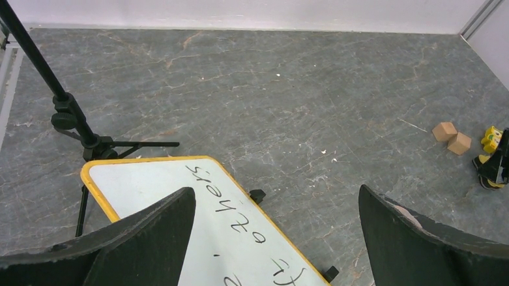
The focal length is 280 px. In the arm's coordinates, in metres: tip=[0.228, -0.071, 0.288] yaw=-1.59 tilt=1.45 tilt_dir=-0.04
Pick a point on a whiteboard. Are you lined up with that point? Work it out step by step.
Whiteboard: at (247, 273)
Spot straight below the gripper: (246, 264)
Gap right in the image ≈ 0.000 m
Gap up in the image ≈ -0.010 m
Image right, in the arm's axes = (cos(yaw), sin(yaw)) = (cos(-1.59), sin(-1.59)) = (-0.019, -1.000)
Image up, in the arm's axes = (-sin(yaw), cos(yaw)) = (1.000, -0.019)
Move = gap right × image right + gap up × image up = 0.000 × (-0.019, -1.000) + (-0.010) × (1.000, -0.019) = (-0.010, 0.000) m
Target = tip + move = (0.228, -0.071) + (-0.010, 0.000) = (0.218, -0.071) m
Distance to move = √((-0.010)² + 0.000²) = 0.010 m
Lined up (within 0.02 m)? 0.010 < 0.02, so yes
